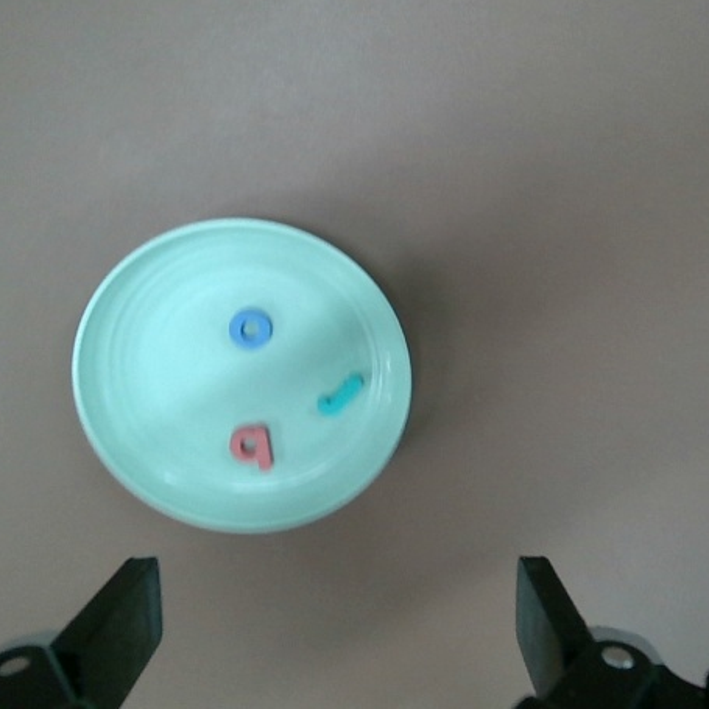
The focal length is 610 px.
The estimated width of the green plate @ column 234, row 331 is 20 centimeters.
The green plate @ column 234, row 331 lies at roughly 37 centimeters from the camera.
